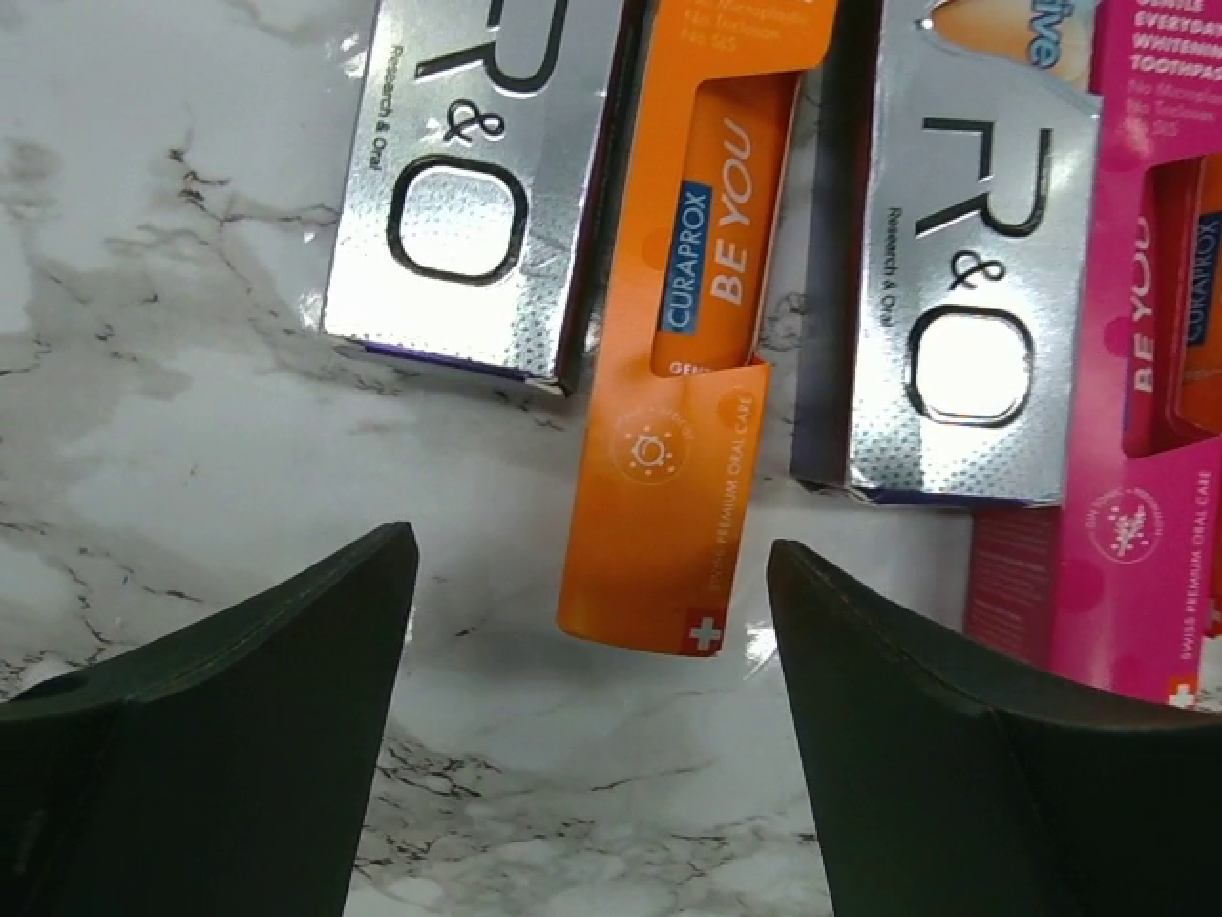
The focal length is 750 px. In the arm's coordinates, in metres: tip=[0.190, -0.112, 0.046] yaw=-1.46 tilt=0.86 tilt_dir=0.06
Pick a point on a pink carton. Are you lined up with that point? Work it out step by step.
Pink carton: at (1127, 478)
Spot straight below the gripper: (583, 559)
Gap right in the image ≈ 0.115 m
Gap up in the image ≈ 0.016 m
Image right, in the arm's axes = (cos(yaw), sin(yaw)) = (cos(-1.46), sin(-1.46)) = (0.111, -0.994)
Image up, in the arm's axes = (-sin(yaw), cos(yaw)) = (0.994, 0.111)
Move = gap right * image right + gap up * image up = 0.115 * (0.111, -0.994) + 0.016 * (0.994, 0.111) = (0.029, -0.113) m
Goal = tip + move = (0.190, -0.112) + (0.029, -0.113) = (0.219, -0.225) m
Distance to move = sqrt(0.029^2 + (-0.113)^2) = 0.117 m
Lined up (within 0.02 m)? 0.117 >= 0.02, so no
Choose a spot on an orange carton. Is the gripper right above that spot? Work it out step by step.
Orange carton: at (678, 363)
Spot straight below the gripper: (583, 559)
Gap right in the image ≈ 0.020 m
Gap up in the image ≈ 0.040 m
Image right, in the arm's axes = (cos(yaw), sin(yaw)) = (cos(-1.46), sin(-1.46)) = (0.111, -0.994)
Image up, in the arm's axes = (-sin(yaw), cos(yaw)) = (0.994, 0.111)
Move = gap right * image right + gap up * image up = 0.020 * (0.111, -0.994) + 0.040 * (0.994, 0.111) = (0.042, -0.015) m
Goal = tip + move = (0.190, -0.112) + (0.042, -0.015) = (0.232, -0.127) m
Distance to move = sqrt(0.042^2 + (-0.015)^2) = 0.045 m
Lined up (within 0.02 m)? 0.045 >= 0.02, so no
